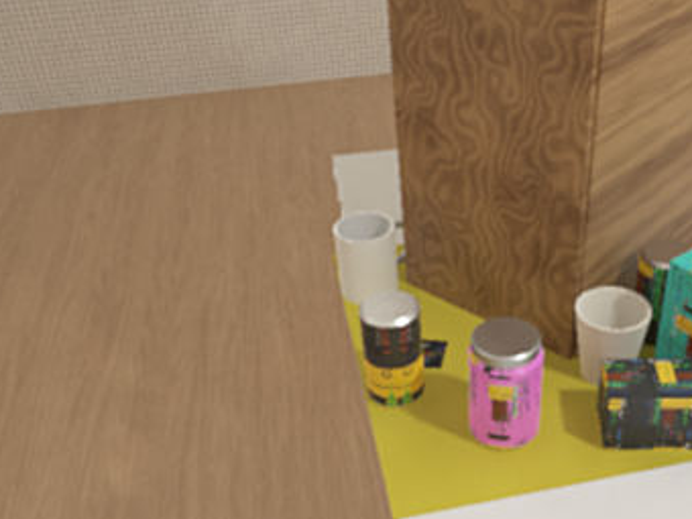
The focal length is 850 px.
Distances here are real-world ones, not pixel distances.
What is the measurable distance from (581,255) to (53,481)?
1.446 m

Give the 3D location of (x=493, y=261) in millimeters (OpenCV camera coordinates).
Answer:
(179, 2, 1024)

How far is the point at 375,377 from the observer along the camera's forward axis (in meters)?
0.944

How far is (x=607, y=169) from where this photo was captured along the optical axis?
2.927 ft

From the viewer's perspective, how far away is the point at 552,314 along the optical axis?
98.7cm

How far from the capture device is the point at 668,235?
1.076 metres

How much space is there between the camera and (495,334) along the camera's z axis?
852 mm

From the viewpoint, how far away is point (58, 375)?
2.264 meters

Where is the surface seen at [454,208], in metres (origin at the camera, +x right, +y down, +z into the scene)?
(0.133, -0.062, 1.035)

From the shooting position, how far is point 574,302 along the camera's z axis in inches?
37.56

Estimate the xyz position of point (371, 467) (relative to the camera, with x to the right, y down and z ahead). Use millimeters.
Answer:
(57, 460, 1869)

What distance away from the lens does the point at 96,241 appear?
9.275 feet

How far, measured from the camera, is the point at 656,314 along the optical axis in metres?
0.972
